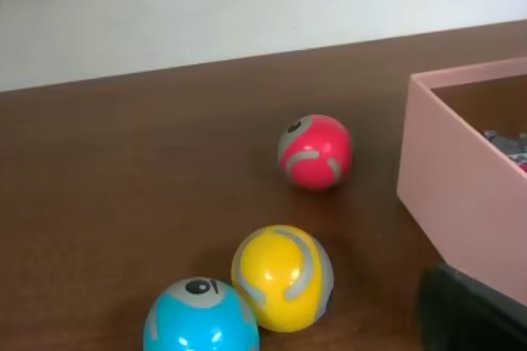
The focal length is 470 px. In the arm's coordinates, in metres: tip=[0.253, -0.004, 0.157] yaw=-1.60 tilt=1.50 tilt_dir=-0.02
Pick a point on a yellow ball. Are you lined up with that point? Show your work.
Yellow ball: at (281, 262)
Where the gripper would land if it went straight down: below the image
Gap right in the image ≈ 0.030 m
Gap up in the image ≈ 0.115 m
Image right, in the arm's axes = (cos(yaw), sin(yaw)) = (cos(-1.60), sin(-1.60)) = (-0.029, -1.000)
Image up, in the arm's axes = (-sin(yaw), cos(yaw)) = (1.000, -0.029)
Move = gap right × image right + gap up × image up = 0.030 × (-0.029, -1.000) + 0.115 × (1.000, -0.029) = (0.114, -0.033) m
Target = tip + move = (0.253, -0.004) + (0.114, -0.033) = (0.367, -0.037) m
Distance to move = √(0.114² + (-0.033)²) = 0.119 m
Lined up (within 0.02 m)? 0.119 ≥ 0.02, so no
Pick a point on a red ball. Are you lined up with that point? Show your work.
Red ball: at (314, 148)
Where the gripper would land if it went straight down: below the image
Gap right in the image ≈ 0.070 m
Gap up in the image ≈ 0.229 m
Image right, in the arm's axes = (cos(yaw), sin(yaw)) = (cos(-1.60), sin(-1.60)) = (-0.029, -1.000)
Image up, in the arm's axes = (-sin(yaw), cos(yaw)) = (1.000, -0.029)
Move = gap right × image right + gap up × image up = 0.070 × (-0.029, -1.000) + 0.229 × (1.000, -0.029) = (0.227, -0.077) m
Target = tip + move = (0.253, -0.004) + (0.227, -0.077) = (0.480, -0.081) m
Distance to move = √(0.227² + (-0.077)²) = 0.240 m
Lined up (within 0.02 m)? 0.240 ≥ 0.02, so no
